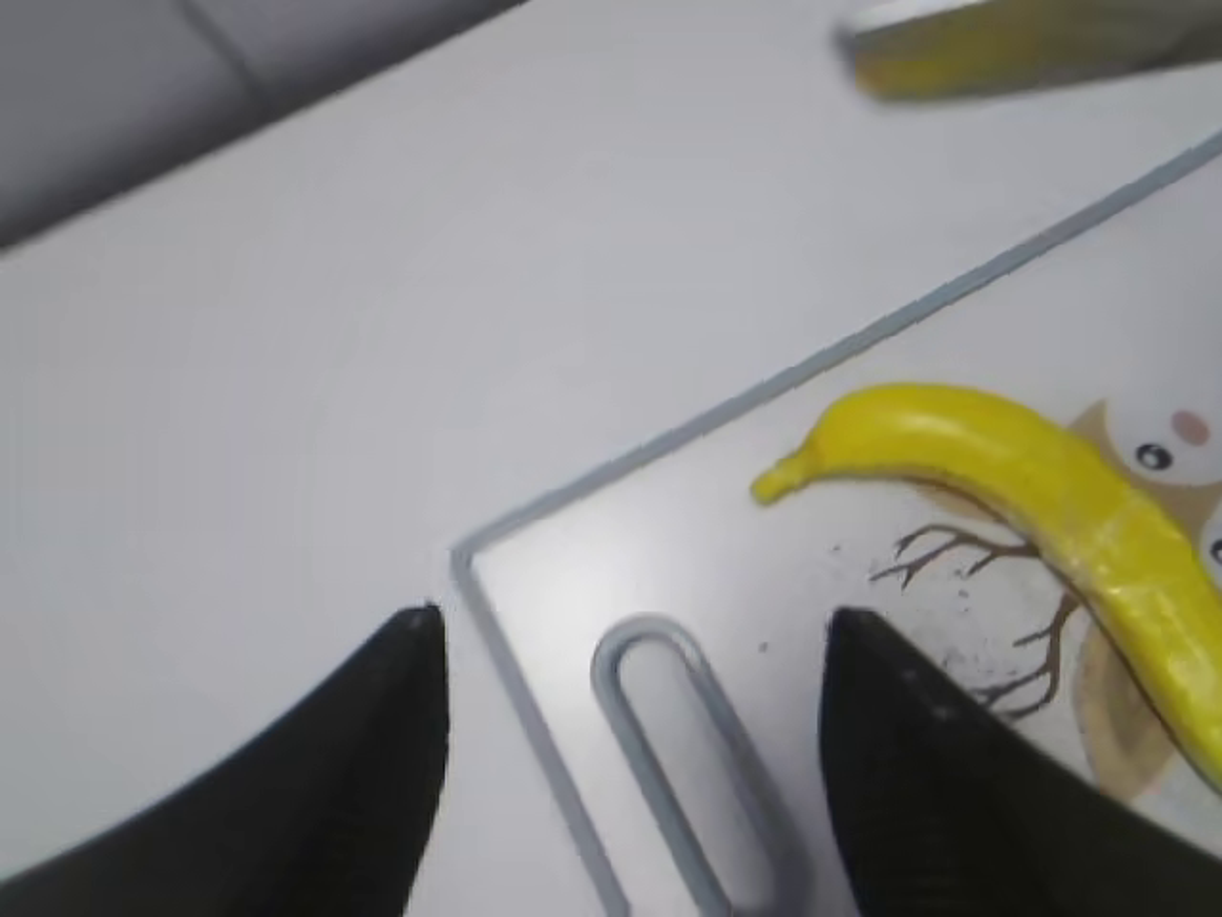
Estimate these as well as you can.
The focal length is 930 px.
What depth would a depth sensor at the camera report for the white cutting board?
It's roughly 34.1cm from the lens.
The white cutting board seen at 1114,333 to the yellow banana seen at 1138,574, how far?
The distance is about 9.6cm.
